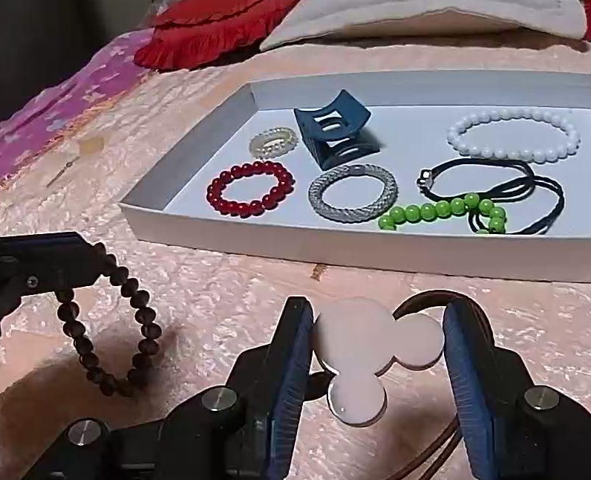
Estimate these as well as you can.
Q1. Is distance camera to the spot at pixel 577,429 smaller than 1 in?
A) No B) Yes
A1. A) No

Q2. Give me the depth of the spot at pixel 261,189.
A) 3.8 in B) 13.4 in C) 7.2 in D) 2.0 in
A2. B) 13.4 in

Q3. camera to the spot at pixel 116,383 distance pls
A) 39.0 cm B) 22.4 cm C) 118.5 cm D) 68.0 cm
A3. B) 22.4 cm

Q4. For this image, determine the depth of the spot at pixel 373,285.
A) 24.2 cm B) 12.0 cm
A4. A) 24.2 cm

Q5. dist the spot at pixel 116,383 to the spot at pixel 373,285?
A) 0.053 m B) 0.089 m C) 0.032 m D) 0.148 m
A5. D) 0.148 m

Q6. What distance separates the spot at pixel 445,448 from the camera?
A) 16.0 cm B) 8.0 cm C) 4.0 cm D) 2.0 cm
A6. A) 16.0 cm

